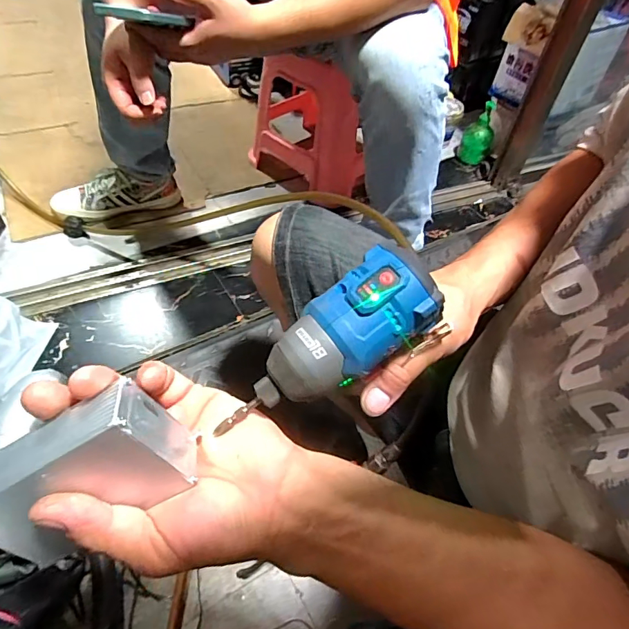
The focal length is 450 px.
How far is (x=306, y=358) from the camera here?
263 millimetres

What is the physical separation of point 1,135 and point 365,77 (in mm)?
1058

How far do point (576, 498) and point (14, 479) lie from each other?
321 mm

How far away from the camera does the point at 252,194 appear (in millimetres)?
1119

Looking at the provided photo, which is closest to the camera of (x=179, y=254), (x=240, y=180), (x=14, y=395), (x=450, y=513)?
(x=450, y=513)

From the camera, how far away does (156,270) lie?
92.5cm

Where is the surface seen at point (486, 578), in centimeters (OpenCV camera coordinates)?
(9.4, 14.4, 24.6)

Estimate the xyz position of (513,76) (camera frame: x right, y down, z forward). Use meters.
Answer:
(0.523, -0.625, 1.186)

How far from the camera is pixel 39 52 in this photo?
1.51 m

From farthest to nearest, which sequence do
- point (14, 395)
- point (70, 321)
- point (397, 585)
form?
point (70, 321) → point (14, 395) → point (397, 585)

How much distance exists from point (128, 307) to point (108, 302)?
0.04 meters

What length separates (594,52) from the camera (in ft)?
3.56

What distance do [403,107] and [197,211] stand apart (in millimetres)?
592

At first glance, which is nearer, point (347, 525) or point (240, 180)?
point (347, 525)

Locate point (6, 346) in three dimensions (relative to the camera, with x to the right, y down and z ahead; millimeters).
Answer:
(-505, 53, 741)

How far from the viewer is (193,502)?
24.5 cm

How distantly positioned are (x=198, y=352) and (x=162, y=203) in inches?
16.18

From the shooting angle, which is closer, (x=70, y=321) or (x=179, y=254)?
(x=70, y=321)

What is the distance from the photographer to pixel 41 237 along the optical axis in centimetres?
95.8

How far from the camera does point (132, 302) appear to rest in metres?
0.88

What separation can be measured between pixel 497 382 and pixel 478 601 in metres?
0.16

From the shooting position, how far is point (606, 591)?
0.819ft

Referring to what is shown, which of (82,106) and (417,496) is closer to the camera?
(417,496)
